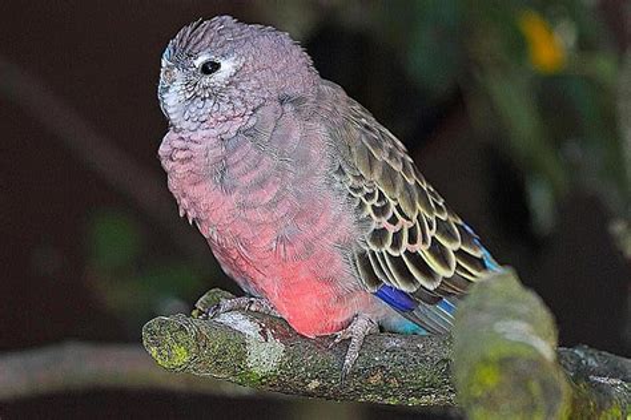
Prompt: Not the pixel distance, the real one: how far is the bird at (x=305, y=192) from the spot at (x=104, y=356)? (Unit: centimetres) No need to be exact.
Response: ~15 cm

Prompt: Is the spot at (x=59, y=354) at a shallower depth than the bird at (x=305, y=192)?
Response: no

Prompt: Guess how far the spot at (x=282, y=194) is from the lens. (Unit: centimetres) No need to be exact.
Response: ~46 cm

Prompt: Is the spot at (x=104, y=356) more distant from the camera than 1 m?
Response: no

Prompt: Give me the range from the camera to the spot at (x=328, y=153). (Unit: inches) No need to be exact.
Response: ~18 in

